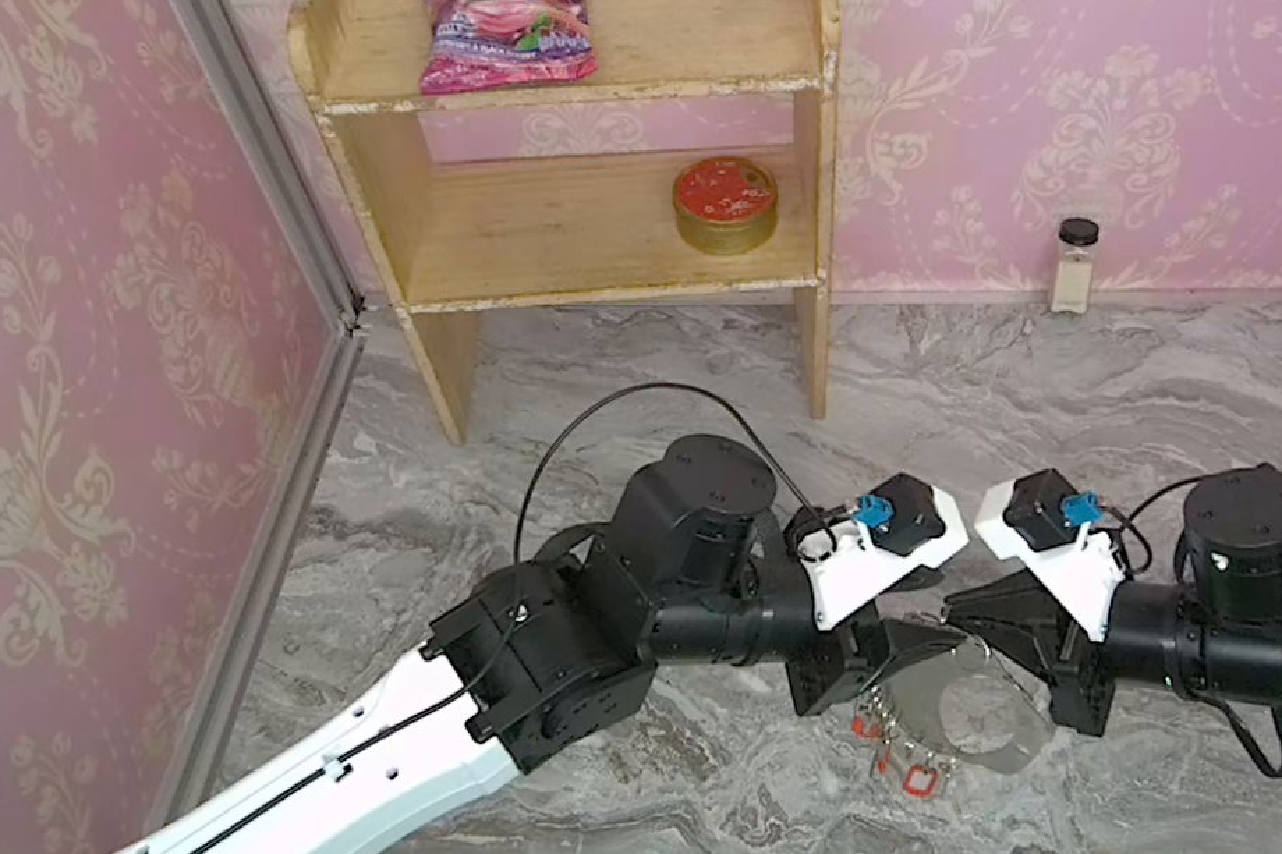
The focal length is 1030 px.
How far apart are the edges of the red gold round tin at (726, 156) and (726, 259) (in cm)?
10.5
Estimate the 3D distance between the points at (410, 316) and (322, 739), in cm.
56.9
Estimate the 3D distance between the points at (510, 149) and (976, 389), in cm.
57.2
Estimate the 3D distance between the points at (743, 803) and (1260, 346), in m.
0.778
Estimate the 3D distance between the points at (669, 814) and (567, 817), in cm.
8.3
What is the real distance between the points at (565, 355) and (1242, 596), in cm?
86.2
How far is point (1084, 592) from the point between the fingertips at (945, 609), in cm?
9.3
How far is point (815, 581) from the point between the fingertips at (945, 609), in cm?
10.7
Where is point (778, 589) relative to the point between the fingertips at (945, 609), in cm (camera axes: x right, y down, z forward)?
-10.0, -2.6, -7.6
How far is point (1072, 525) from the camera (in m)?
0.522
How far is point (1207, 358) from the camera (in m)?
1.180
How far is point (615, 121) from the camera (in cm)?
108.7
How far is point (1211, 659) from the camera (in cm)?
52.2
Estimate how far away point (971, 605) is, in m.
0.608
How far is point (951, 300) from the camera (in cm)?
124.5
